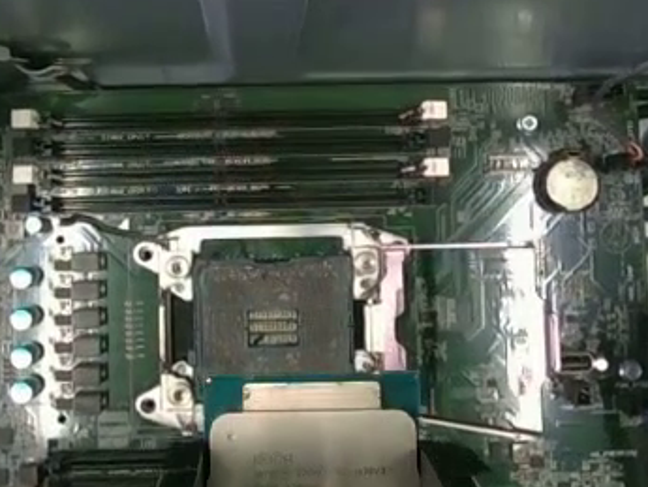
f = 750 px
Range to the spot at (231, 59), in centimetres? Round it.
about 24 cm
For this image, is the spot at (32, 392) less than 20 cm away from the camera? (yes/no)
no
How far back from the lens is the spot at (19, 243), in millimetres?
about 272 mm
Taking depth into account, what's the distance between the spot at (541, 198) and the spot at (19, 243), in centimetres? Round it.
about 20 cm
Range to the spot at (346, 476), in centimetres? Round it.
about 16 cm
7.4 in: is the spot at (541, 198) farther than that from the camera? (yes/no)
yes
